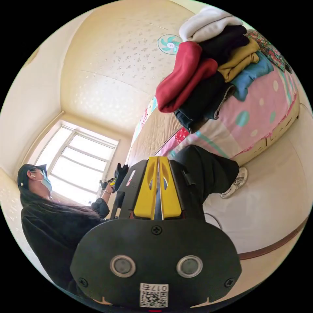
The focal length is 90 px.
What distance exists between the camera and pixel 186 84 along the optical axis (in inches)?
8.00

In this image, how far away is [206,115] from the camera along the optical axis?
0.872 feet

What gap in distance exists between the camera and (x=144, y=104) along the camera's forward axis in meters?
1.82

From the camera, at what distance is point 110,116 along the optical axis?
81.36 inches

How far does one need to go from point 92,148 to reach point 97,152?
200mm

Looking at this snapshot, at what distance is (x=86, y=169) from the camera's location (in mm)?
1799

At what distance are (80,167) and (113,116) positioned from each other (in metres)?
1.49

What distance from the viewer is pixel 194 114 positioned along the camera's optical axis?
26.5 cm

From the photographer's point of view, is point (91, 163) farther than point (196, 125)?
Yes

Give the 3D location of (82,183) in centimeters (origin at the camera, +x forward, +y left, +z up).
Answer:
(159.5, 165.5, -53.5)

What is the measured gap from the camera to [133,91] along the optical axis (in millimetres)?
1574

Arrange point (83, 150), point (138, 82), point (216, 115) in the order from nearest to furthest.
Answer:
point (216, 115) → point (138, 82) → point (83, 150)

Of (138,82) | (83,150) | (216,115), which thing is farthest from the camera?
(83,150)

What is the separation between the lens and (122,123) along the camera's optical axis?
88.63 inches

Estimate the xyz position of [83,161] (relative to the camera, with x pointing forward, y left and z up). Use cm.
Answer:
(184.2, 179.9, -3.4)

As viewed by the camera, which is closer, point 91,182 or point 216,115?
point 216,115

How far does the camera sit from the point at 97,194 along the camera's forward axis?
1.65 metres

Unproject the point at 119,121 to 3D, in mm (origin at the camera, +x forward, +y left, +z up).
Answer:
(2189, 982, 1010)

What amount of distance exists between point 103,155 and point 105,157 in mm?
56

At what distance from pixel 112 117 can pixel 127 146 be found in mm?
893

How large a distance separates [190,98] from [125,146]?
237.2cm

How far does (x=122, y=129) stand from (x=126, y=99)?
904 mm

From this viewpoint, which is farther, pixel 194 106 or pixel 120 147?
pixel 120 147
